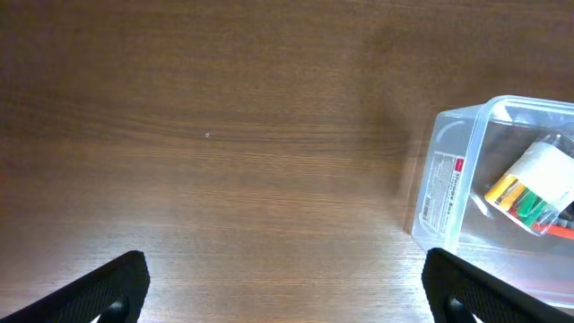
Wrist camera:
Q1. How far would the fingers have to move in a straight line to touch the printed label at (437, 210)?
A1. about 25.8 cm

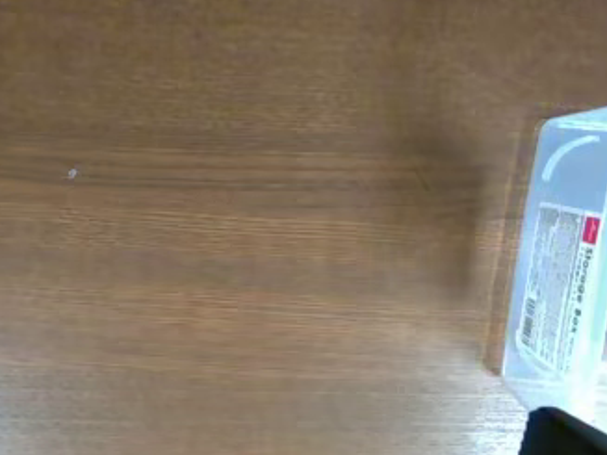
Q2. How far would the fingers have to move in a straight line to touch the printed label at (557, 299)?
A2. about 25.3 cm

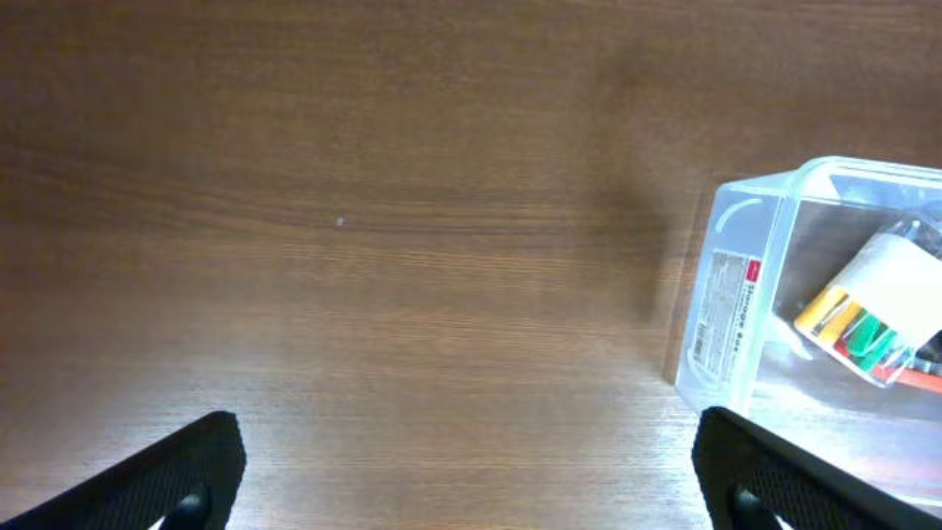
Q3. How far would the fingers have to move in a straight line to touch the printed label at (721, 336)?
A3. about 25.3 cm

